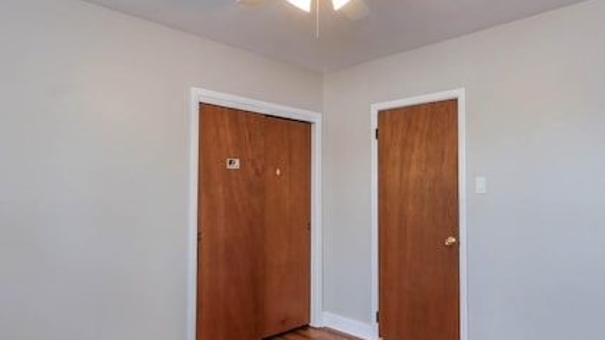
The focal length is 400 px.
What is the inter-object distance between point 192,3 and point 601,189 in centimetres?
273

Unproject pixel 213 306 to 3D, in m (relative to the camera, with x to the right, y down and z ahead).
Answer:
(-0.67, 1.06, 3.13)

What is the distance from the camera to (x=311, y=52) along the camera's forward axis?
133 inches

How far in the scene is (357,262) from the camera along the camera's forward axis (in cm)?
356

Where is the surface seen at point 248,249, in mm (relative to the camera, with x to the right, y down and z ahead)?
(-436, 677, 3377)

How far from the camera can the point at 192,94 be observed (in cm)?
307

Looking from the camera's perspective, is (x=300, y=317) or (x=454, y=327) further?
(x=300, y=317)

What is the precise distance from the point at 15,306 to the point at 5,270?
0.21 metres

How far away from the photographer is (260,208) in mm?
3477

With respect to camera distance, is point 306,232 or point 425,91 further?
point 306,232

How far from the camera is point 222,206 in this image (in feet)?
10.6

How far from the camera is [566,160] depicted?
2.34m

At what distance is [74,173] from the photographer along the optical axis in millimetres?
2570

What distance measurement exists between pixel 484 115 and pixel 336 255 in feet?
6.11

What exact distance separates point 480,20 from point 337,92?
59.9 inches

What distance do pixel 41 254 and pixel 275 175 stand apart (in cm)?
178

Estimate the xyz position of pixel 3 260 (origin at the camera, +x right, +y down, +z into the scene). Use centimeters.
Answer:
(-161, 50, 233)

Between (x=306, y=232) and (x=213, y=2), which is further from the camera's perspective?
(x=306, y=232)

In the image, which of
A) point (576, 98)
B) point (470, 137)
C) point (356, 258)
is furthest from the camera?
point (356, 258)

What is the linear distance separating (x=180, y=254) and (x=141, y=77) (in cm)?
127

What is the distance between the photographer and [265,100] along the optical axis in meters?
3.50

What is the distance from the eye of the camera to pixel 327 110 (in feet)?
13.0

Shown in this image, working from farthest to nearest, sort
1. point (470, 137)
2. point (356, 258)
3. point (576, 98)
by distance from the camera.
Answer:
1. point (356, 258)
2. point (470, 137)
3. point (576, 98)
